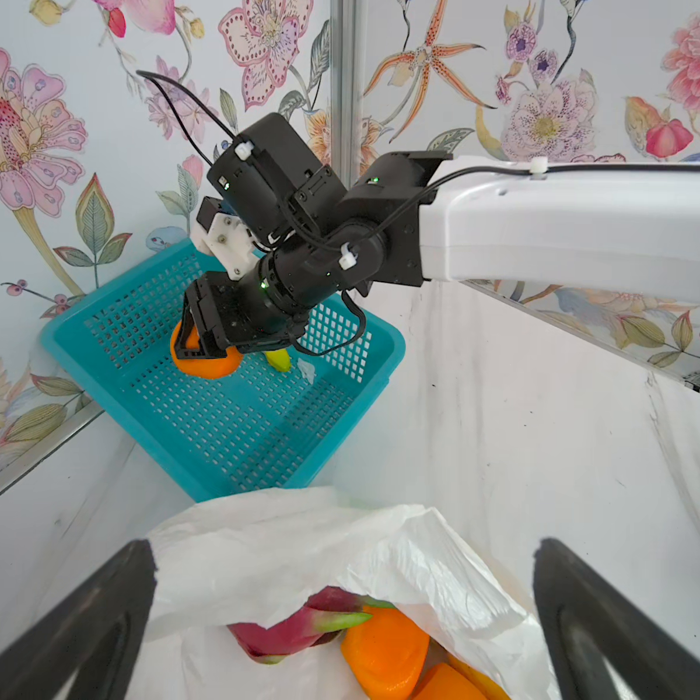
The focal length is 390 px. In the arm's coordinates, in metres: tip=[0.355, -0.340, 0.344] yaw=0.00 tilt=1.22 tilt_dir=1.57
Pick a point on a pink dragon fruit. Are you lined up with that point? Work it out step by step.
Pink dragon fruit: at (305, 625)
Spot straight below the gripper: (341, 687)
Gap right in the image ≈ -0.027 m
Gap up in the image ≈ 0.030 m
Image right, in the arm's axes = (cos(yaw), sin(yaw)) = (cos(0.00), sin(0.00)) = (1.000, 0.000)
Image up, in the arm's axes = (-sin(yaw), cos(yaw)) = (0.000, 1.000)
Move = gap right × image right + gap up × image up = -0.027 × (1.000, 0.000) + 0.030 × (0.000, 1.000) = (-0.027, 0.030) m
Target = tip + move = (0.355, -0.340) + (-0.027, 0.030) = (0.328, -0.310) m
Length of the move = √((-0.027)² + 0.030²) = 0.040 m
Lined up (within 0.02 m)? 0.040 ≥ 0.02, so no
